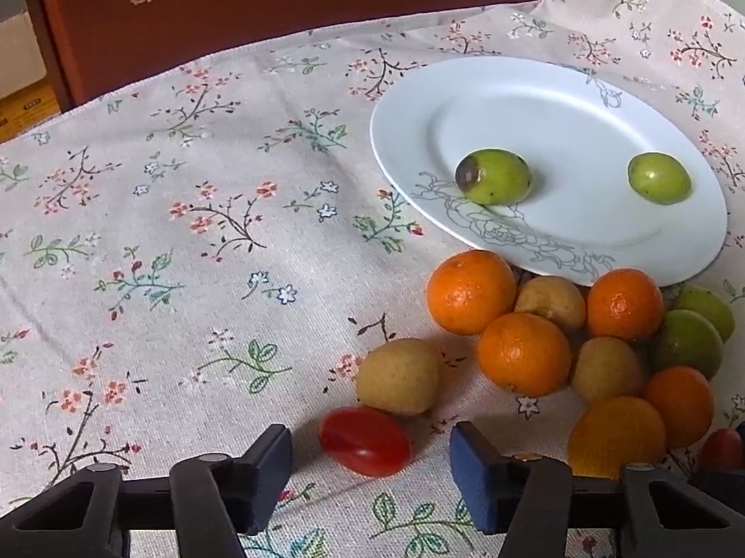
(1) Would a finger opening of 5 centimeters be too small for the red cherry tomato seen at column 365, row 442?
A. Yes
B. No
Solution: B. No
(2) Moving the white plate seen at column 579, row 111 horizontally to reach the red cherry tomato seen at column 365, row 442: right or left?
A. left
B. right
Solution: A. left
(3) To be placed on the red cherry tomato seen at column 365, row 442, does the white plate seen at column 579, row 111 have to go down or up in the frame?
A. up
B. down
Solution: B. down
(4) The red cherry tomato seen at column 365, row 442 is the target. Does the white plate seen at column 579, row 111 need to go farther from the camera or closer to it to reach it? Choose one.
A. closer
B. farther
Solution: A. closer
